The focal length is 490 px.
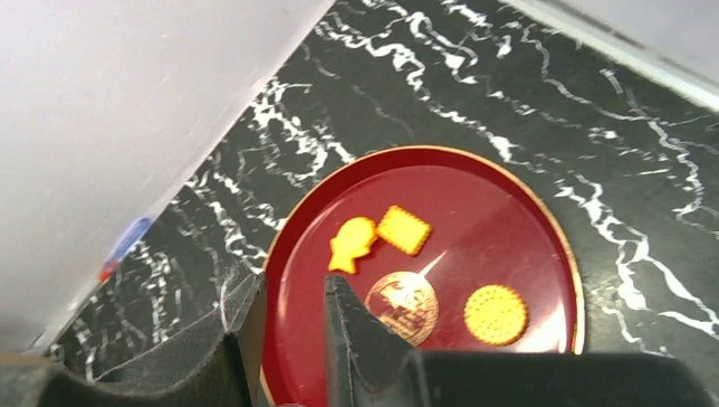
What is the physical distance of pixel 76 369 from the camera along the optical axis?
635 millimetres

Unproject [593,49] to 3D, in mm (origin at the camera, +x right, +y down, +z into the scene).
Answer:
(201, -133, 443)

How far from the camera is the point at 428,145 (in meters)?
0.488

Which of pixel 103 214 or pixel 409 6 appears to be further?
pixel 103 214

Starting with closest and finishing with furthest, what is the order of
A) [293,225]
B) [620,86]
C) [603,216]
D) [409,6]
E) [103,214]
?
[603,216]
[620,86]
[293,225]
[409,6]
[103,214]

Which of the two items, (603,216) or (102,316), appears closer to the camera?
(603,216)

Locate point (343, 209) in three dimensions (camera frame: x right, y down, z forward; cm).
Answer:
(-1.8, 0.7, 50.7)

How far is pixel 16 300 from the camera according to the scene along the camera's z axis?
0.629 meters

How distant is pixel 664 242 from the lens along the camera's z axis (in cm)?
37.3

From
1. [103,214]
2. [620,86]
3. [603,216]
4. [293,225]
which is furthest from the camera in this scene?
[103,214]

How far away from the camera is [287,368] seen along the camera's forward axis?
479 millimetres

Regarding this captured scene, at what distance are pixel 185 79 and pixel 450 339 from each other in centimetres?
42.2

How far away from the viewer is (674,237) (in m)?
0.371

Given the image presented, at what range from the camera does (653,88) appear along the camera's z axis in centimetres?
41.0

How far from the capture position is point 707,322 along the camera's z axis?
346 millimetres

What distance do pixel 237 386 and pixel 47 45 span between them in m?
0.516

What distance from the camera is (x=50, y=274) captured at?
0.633 metres

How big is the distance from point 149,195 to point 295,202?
0.781ft

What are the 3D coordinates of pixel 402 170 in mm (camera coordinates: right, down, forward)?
(41, -32, 487)

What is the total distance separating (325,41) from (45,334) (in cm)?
59.0

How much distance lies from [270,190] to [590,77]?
0.341 meters

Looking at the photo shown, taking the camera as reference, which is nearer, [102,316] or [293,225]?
[293,225]

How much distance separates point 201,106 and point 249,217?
0.160 meters
